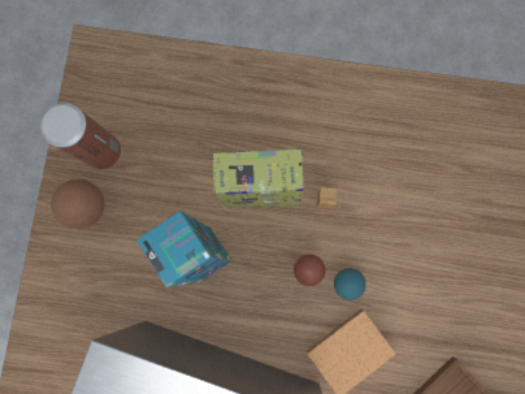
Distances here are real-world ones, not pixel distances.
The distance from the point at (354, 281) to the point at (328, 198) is 0.113 metres.
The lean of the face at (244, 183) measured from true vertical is 89 deg.
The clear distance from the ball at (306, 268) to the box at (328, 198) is 0.067 metres.
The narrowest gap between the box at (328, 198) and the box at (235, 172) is 0.024 metres.
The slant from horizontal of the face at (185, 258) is 0 deg.
